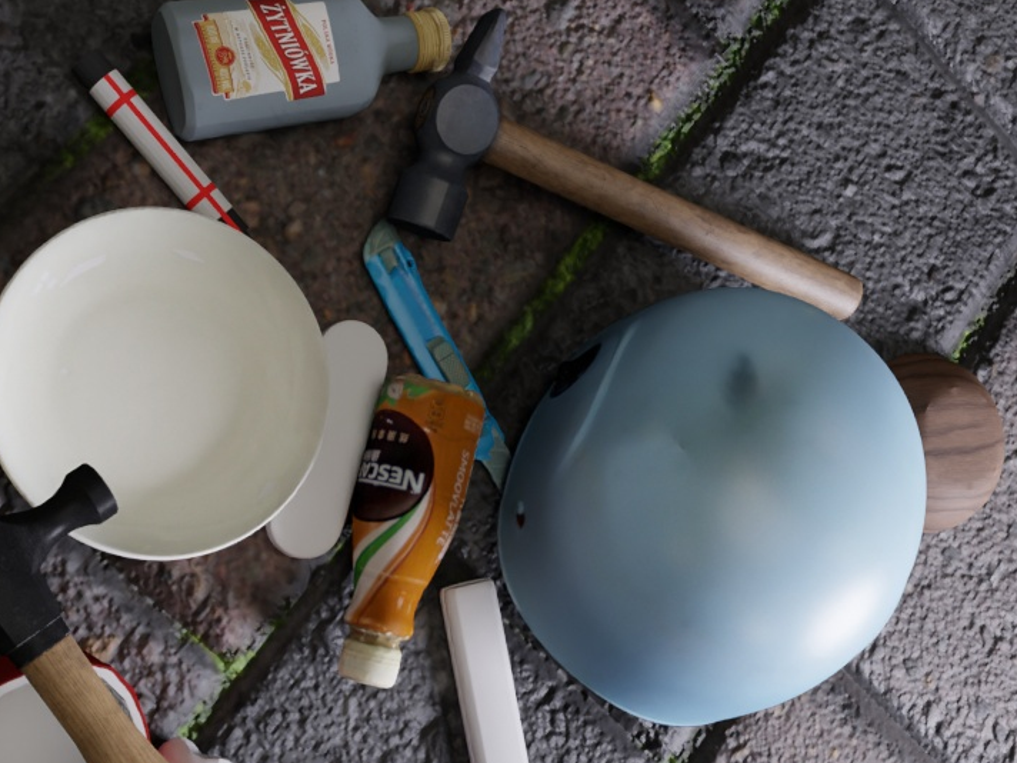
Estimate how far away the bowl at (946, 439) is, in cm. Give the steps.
Endpoints: (920, 353), (958, 526)
True size ≈ 11.5 cm
Size in pixels = √((958 − 920)² + (526 − 353)²) = 177 px
Focal length ≈ 1310 px
Depth = focal length × true size / size in pixels = 1310 × 11.5 / 177 = 85.1 cm
